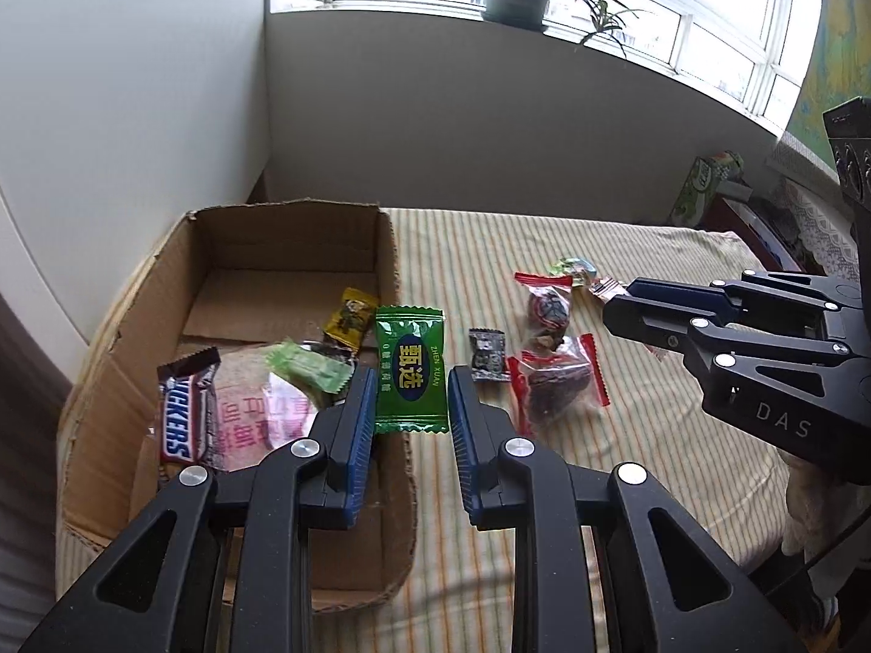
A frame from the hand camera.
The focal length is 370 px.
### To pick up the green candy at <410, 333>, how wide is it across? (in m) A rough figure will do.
It measures about 0.02 meters.

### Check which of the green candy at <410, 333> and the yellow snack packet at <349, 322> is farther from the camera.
The farther one is the yellow snack packet.

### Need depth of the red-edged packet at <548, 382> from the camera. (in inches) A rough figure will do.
9 inches from the camera.

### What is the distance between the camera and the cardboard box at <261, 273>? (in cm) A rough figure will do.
The cardboard box at <261, 273> sits about 30 centimeters away.

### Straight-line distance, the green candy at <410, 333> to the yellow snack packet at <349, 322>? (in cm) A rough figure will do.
Approximately 14 centimeters.

